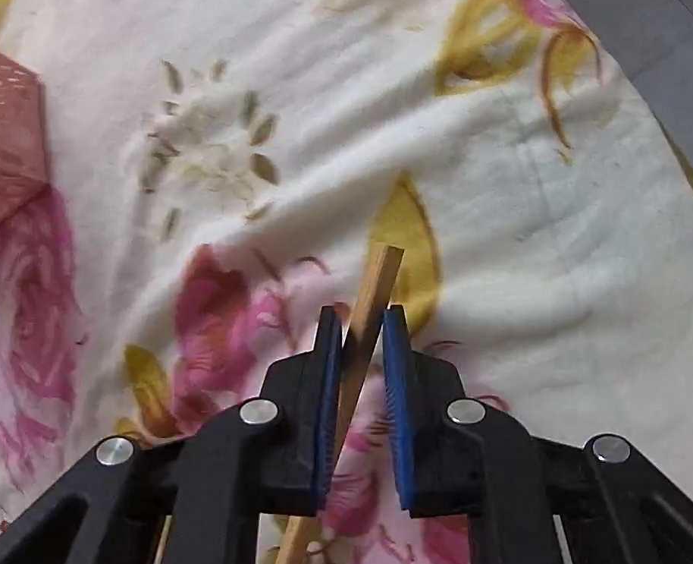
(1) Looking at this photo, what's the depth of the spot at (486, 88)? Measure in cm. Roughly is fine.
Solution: The camera is 14 cm from the spot at (486, 88).
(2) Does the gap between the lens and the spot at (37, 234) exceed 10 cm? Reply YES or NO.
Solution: YES.
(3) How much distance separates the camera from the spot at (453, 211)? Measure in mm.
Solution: Somewhere near 139 mm.
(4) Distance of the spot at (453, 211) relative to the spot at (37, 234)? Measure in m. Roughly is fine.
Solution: About 0.18 m, straight-line.
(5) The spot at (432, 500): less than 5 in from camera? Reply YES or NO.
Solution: YES.
